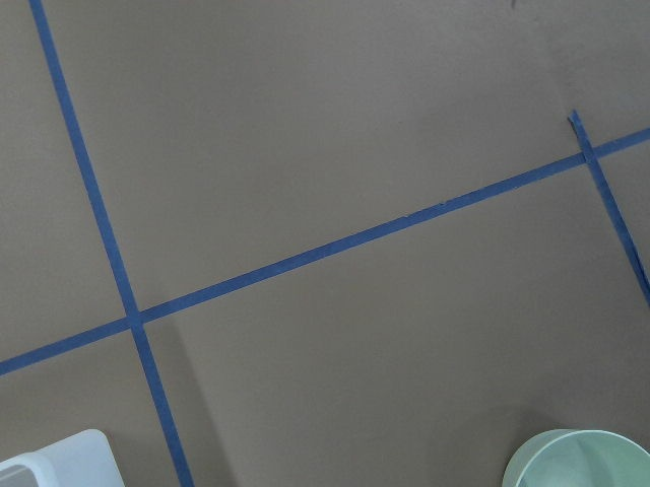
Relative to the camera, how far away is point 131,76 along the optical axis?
0.40 meters

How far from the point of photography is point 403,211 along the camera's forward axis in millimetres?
392

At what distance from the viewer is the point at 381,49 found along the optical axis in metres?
0.41

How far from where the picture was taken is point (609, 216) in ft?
1.30

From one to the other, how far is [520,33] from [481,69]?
0.160 feet

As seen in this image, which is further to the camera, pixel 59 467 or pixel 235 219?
pixel 235 219

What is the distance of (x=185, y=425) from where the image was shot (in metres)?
0.37

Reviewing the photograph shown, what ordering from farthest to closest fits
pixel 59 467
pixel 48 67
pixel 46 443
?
pixel 48 67 → pixel 46 443 → pixel 59 467

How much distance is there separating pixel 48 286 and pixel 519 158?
40.0cm

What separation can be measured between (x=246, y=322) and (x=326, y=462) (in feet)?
0.41

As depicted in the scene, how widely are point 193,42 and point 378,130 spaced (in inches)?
6.88

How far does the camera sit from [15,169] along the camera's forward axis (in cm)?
38.5

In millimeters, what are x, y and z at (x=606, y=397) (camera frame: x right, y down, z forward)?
(228, 122, 381)

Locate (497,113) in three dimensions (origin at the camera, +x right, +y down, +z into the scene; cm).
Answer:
(14.7, -11.4, 40.4)

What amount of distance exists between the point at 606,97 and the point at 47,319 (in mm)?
501

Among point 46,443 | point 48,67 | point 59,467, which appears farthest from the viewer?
point 48,67

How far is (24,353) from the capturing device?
0.37 meters

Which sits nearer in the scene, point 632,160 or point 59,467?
point 59,467

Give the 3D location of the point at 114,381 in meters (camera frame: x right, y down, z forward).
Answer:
(-0.165, 0.106, 0.369)

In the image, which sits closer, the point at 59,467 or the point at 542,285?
the point at 59,467

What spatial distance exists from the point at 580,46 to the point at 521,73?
60mm

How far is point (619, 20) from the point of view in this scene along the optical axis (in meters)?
0.42

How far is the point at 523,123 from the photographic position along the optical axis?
404 mm
